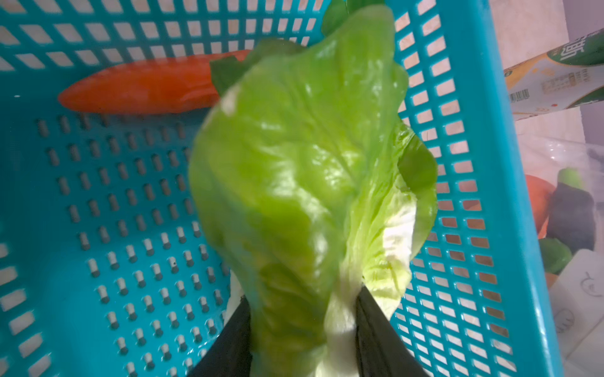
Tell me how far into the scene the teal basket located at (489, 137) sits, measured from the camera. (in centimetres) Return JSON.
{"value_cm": 10.7}
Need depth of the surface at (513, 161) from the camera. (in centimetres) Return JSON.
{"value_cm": 10.6}
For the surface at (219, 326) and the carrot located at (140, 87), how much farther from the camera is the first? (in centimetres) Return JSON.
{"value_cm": 2.9}
